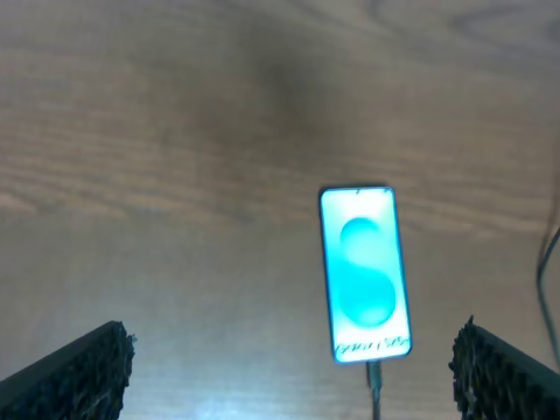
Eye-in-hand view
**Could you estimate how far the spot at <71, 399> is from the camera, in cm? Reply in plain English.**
The camera sees the spot at <71, 399> at a depth of 7 centimeters.

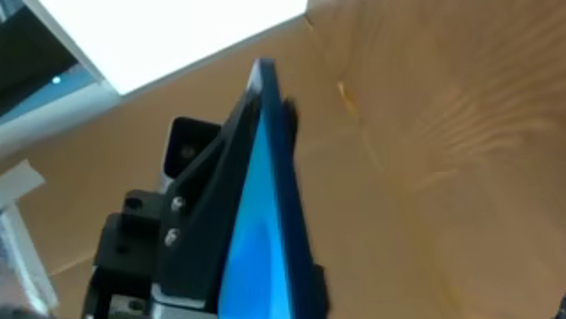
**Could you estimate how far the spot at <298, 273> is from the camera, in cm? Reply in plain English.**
The camera sees the spot at <298, 273> at a depth of 13 centimeters.

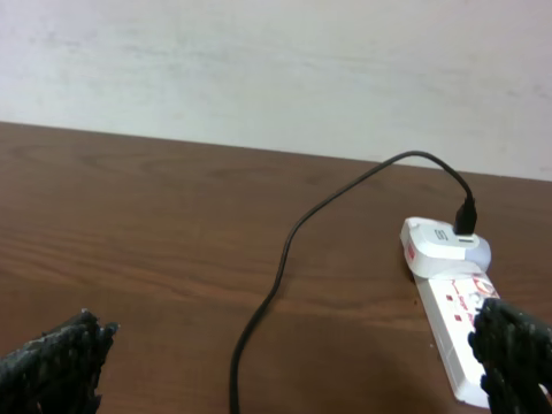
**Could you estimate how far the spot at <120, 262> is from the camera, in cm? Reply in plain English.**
The camera sees the spot at <120, 262> at a depth of 36 centimeters.

